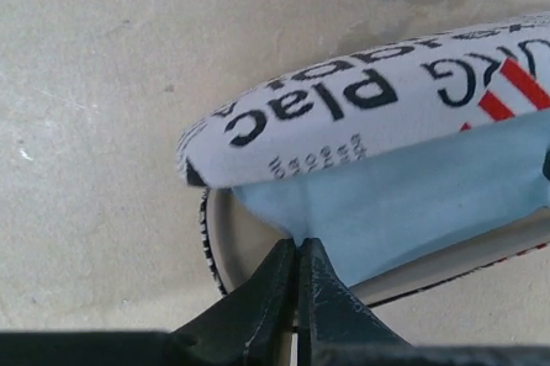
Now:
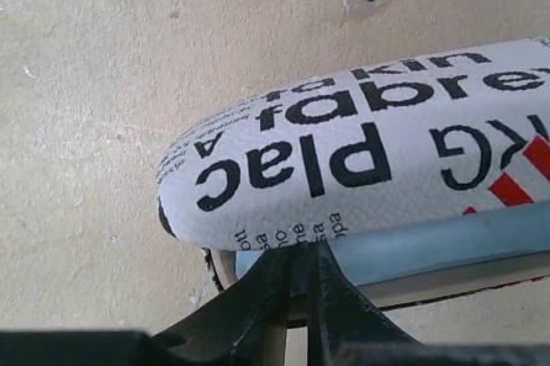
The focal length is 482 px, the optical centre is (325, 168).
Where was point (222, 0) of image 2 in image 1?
[214, 72]
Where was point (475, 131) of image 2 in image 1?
moved
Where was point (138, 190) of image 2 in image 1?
[146, 255]
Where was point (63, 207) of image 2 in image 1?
[73, 279]
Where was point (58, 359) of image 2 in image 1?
on the gripper
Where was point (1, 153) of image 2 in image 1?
[5, 236]
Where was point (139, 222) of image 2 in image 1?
[149, 284]
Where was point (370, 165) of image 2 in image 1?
moved
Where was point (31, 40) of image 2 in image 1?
[26, 123]
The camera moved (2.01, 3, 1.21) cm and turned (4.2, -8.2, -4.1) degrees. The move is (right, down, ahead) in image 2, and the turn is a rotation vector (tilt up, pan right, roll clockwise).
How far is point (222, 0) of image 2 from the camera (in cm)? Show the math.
In image 1: (214, 72)
Lens distortion: small
Without the rotation = (214, 72) rotated by (-4.2, 8.2, 4.1) degrees = (291, 105)
Disparity in y = 105 - 0 = 105 px
Pixels from centre = 105 - 168 = -63 px
Depth = (focal length * move down - pixels from centre * move ahead) / disparity = (482 * 3 - (-63) * 1.21) / 105 = (1446 - (-76.23)) / 105 = 1522.23 / 105 = 14.5 cm
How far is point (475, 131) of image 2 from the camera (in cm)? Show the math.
In image 1: it moved, so can't triangulate
Depth: about 7.4 cm
